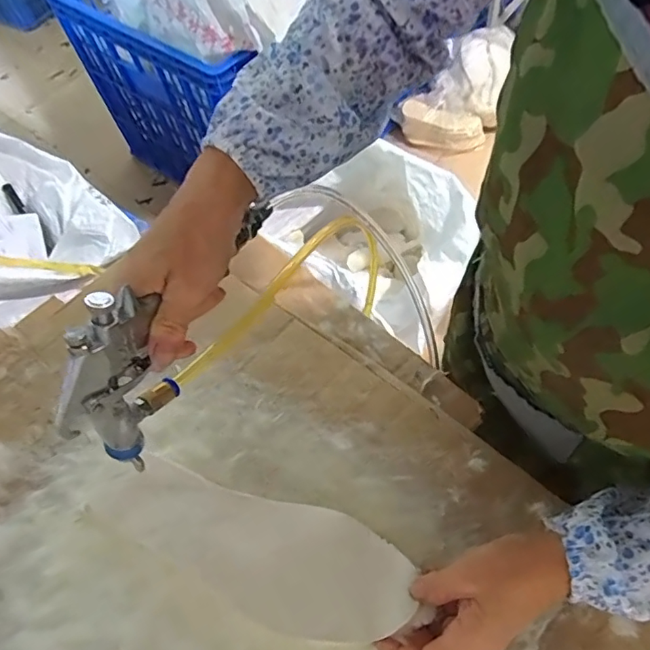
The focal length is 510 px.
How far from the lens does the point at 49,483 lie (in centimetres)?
43.4

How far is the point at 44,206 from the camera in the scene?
0.744 meters

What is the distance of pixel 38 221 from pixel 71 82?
1.736m

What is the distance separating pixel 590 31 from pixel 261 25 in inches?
42.94

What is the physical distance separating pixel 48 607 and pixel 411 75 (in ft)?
1.564

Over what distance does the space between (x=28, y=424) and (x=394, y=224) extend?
111.3cm

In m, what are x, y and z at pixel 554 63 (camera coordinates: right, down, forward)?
(0.097, -0.106, 0.233)

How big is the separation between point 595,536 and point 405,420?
18.6 cm

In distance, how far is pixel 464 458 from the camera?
41.6cm

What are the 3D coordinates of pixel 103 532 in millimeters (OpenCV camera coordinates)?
(-181, 172, 395)

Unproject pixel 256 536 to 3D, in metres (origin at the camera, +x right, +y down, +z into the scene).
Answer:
(-0.052, 0.164, 0.368)

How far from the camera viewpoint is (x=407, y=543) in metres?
0.379

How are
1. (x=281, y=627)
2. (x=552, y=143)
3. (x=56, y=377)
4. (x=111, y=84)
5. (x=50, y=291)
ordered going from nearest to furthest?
1. (x=552, y=143)
2. (x=281, y=627)
3. (x=56, y=377)
4. (x=50, y=291)
5. (x=111, y=84)

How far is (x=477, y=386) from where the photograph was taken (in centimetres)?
50.7

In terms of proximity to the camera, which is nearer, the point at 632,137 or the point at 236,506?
the point at 632,137

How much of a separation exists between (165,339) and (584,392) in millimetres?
251

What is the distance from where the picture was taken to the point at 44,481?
0.435 meters

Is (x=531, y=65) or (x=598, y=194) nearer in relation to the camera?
(x=598, y=194)

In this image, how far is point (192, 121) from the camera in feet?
4.584

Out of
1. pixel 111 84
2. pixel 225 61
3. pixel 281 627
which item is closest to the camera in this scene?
pixel 281 627

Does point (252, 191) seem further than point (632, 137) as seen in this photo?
Yes

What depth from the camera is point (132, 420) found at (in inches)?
13.87

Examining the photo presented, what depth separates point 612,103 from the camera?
20.0 centimetres
